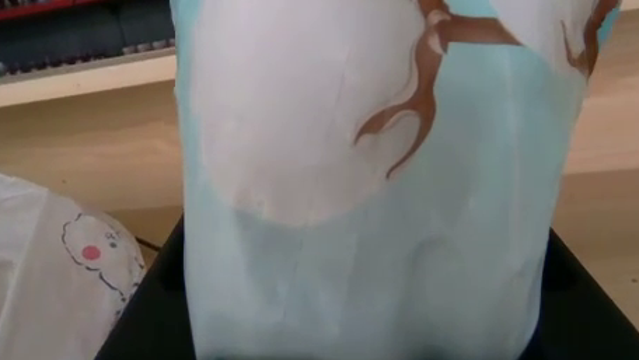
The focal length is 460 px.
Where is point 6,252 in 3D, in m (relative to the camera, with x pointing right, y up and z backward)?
(-0.198, -0.046, -0.290)

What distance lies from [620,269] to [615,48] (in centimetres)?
17.1

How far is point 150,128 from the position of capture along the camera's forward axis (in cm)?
45.0

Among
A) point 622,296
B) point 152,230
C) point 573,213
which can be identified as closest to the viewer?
point 622,296

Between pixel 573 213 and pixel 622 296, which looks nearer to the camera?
pixel 622 296

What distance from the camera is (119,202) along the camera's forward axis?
49.9 cm

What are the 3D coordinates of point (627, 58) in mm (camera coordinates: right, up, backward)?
(233, 93, -347)

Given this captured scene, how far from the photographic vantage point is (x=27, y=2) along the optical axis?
69.82 inches

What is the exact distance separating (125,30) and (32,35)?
1.321 ft

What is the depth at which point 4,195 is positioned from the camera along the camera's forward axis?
0.276m

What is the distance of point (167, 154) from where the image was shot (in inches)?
18.12

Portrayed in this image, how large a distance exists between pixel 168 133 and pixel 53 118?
122 mm

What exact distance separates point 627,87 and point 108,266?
400 mm

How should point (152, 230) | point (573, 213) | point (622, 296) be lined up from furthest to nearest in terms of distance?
point (152, 230) > point (573, 213) > point (622, 296)

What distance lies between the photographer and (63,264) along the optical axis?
0.891 feet

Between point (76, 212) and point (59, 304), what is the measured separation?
0.240 feet

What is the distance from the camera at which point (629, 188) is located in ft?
1.174

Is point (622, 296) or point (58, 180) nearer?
point (622, 296)

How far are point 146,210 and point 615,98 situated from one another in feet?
1.470

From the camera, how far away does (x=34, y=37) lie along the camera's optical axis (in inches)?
77.09

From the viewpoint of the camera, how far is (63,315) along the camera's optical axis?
0.251 metres

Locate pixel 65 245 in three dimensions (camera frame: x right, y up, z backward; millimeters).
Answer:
(-154, -40, -279)

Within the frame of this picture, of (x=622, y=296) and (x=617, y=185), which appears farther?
(x=617, y=185)
